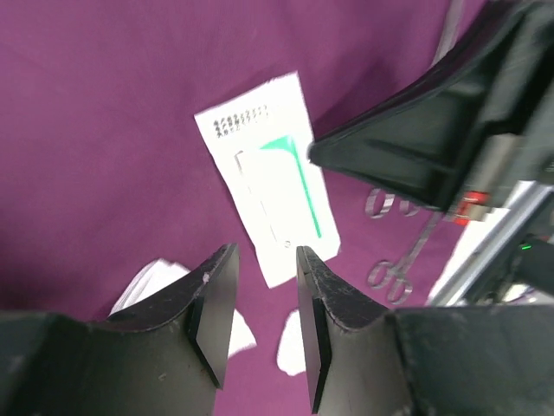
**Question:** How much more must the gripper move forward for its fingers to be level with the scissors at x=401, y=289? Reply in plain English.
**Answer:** The approach depth from the fingertips to the scissors at x=401, y=289 is about 0.065 m.

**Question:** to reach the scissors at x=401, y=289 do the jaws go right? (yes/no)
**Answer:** yes

